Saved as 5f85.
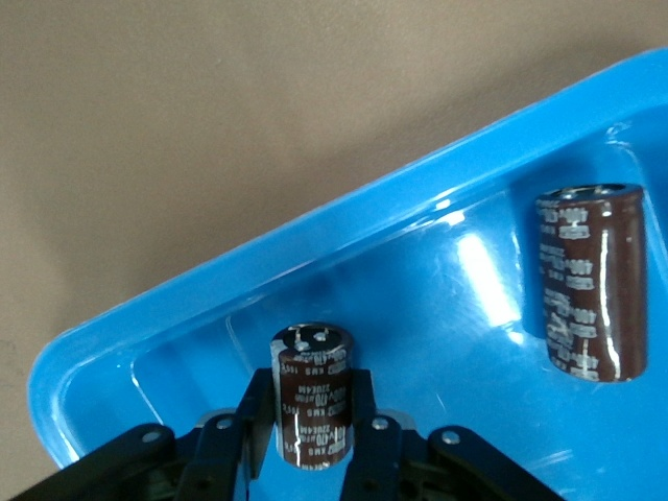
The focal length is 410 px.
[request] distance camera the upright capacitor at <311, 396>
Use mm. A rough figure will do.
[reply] Somewhere near 135 mm.
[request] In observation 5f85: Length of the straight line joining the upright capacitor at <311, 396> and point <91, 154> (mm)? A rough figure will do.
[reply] roughly 123 mm
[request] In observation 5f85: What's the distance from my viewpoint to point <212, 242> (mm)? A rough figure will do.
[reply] About 160 mm from the camera.
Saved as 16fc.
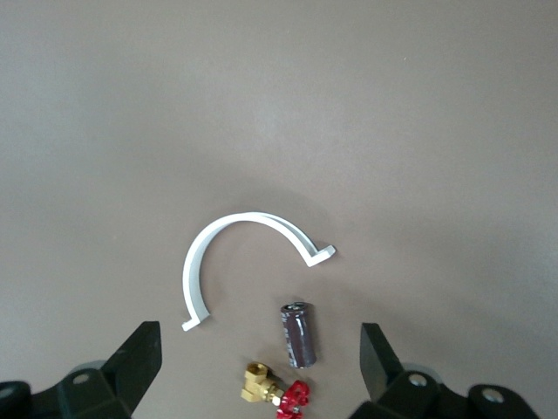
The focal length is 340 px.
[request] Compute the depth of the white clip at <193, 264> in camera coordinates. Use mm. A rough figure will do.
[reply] 392 mm.
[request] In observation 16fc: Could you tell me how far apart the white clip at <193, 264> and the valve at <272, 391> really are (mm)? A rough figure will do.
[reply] About 164 mm.
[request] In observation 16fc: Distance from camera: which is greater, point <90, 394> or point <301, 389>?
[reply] My answer is point <301, 389>.
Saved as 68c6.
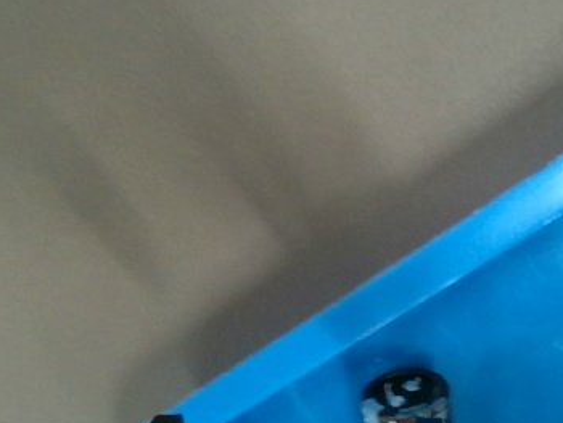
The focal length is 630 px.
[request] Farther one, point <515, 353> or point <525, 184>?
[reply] point <515, 353>
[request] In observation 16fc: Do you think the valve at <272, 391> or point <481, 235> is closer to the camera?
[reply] That's point <481, 235>.
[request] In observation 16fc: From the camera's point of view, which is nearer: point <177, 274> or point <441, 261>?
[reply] Point <441, 261>, it seems.
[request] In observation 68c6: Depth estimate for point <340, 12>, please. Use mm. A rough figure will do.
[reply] Its depth is about 192 mm.
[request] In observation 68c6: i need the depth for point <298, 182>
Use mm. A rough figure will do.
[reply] The depth is 210 mm.
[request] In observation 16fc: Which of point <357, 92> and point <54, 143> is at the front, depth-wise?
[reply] Going with point <357, 92>.
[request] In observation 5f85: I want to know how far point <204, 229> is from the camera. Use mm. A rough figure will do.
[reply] It's roughly 159 mm from the lens.
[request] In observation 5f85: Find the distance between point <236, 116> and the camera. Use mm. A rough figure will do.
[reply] It's 147 mm away.
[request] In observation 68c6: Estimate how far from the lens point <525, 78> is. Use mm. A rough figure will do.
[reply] The camera is 188 mm from point <525, 78>.
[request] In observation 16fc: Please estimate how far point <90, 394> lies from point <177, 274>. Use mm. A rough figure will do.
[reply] Approximately 333 mm.
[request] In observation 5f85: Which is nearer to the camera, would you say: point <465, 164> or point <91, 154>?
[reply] Point <465, 164>, by the look of it.
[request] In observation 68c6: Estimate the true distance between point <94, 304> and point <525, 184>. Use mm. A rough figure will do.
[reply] Best guess: 160 mm.
